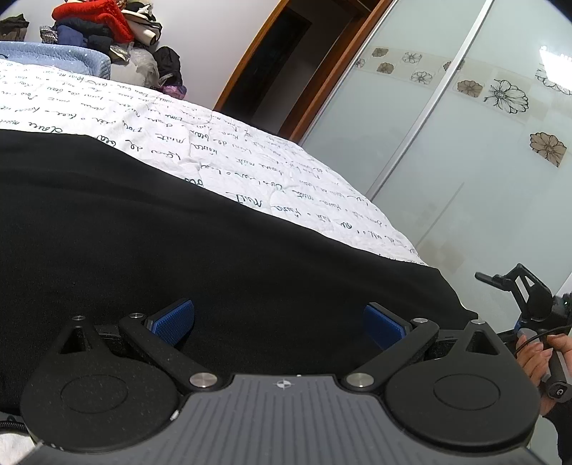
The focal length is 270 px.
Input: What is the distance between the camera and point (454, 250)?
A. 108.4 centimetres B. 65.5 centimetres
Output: B
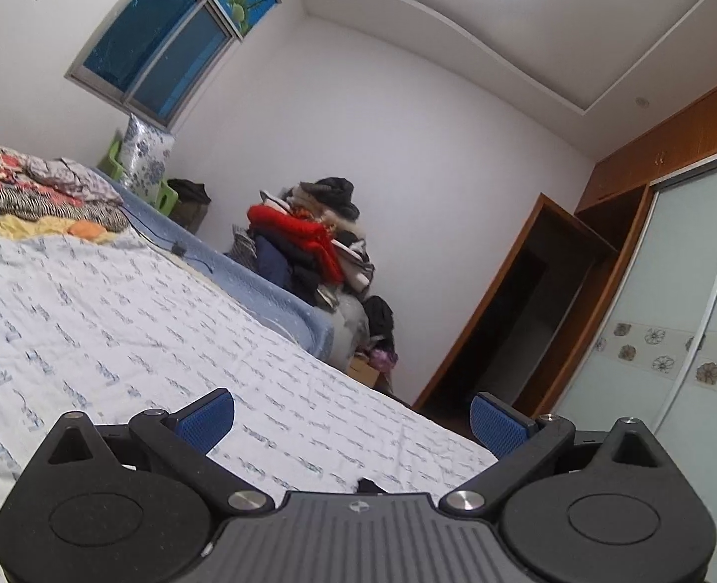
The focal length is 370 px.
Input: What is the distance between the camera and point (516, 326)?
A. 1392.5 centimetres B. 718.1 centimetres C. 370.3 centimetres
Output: C
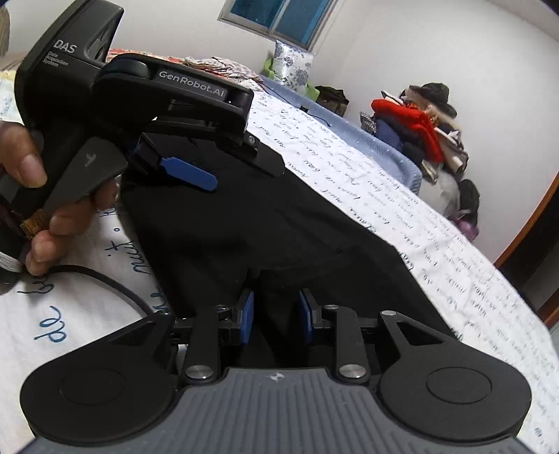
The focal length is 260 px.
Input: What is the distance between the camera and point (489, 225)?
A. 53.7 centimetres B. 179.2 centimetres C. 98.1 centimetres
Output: B
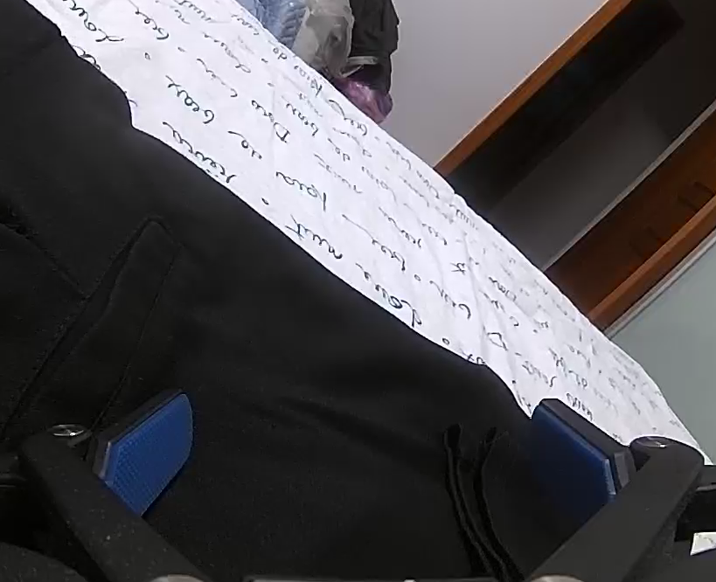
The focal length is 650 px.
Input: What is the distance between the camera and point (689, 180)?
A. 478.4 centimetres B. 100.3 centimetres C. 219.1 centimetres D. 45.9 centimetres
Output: C
